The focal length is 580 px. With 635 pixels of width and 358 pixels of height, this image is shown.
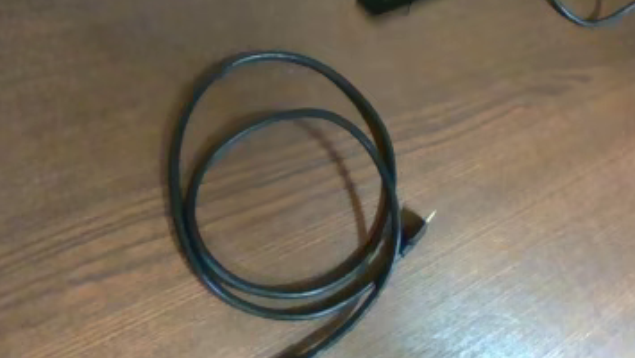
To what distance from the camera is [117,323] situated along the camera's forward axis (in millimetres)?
286

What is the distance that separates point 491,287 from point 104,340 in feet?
0.860

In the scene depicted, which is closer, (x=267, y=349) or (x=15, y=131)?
(x=15, y=131)

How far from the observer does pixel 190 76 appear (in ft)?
1.134

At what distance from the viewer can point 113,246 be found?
296 millimetres

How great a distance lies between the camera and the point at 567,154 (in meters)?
0.496

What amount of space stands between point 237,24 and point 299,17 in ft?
0.159

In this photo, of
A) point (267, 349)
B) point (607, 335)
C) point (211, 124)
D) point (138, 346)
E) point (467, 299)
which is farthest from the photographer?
point (607, 335)

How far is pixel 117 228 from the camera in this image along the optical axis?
0.300 m

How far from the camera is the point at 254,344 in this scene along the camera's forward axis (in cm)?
31.7

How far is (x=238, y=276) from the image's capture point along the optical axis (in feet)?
1.063

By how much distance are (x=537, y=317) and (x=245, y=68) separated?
0.274 m

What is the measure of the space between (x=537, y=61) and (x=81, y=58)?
37.7cm

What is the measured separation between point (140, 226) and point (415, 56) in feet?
0.804

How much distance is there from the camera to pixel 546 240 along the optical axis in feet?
1.484

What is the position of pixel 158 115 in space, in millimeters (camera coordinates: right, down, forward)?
(-90, -36, 329)

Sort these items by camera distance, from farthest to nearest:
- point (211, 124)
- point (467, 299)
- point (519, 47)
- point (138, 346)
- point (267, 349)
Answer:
point (519, 47), point (467, 299), point (211, 124), point (267, 349), point (138, 346)

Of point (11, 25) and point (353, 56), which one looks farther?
point (353, 56)

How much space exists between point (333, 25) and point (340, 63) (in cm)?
2.9

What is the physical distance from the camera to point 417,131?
42.0 cm

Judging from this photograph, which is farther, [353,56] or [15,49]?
[353,56]

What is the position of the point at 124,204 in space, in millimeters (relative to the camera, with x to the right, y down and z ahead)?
(-102, 14, 305)

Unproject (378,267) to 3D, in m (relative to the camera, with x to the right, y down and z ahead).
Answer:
(0.038, 0.056, 0.370)
